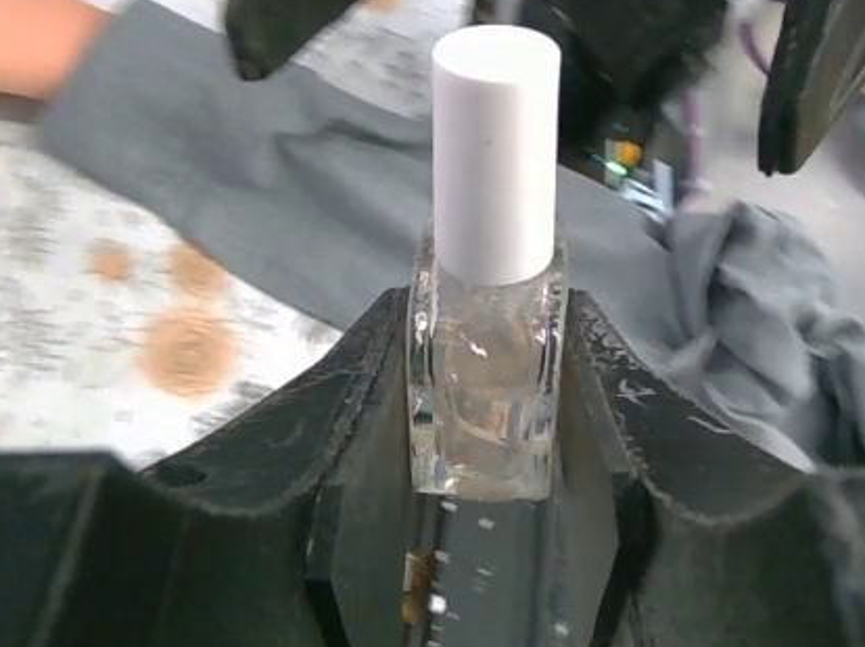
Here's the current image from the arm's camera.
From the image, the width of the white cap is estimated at 0.015m.
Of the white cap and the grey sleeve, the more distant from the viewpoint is the grey sleeve.
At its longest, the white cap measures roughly 0.032m.
